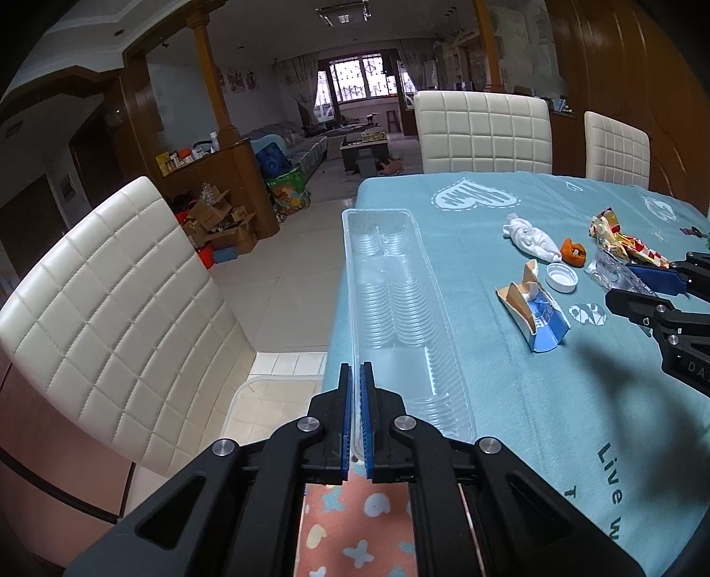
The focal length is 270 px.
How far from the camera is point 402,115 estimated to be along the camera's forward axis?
4.655 meters

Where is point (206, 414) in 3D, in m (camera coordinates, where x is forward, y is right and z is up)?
(0.468, -0.307, -0.233)

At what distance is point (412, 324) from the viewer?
157 millimetres

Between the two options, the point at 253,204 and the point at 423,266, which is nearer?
the point at 423,266

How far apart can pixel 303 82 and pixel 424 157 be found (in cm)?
566.4

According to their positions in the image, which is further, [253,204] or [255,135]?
[255,135]

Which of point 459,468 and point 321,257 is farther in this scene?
point 321,257

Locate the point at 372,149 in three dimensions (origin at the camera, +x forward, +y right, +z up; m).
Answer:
(2.888, 0.201, 1.812)

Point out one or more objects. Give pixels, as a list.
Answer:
- long clear plastic tray (390, 283)
- clear bin (266, 413)

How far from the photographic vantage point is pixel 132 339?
325mm

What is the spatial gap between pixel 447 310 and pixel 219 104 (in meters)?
2.291

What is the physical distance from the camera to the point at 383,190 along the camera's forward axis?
1.698 feet

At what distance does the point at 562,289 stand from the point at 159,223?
23.78 inches

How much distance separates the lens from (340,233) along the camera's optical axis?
206.9 centimetres

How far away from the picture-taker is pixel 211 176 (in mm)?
1865

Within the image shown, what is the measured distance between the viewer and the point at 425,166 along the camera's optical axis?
0.636 m

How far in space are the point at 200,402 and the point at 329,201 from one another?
8.143ft

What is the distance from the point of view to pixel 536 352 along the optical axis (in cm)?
19.4
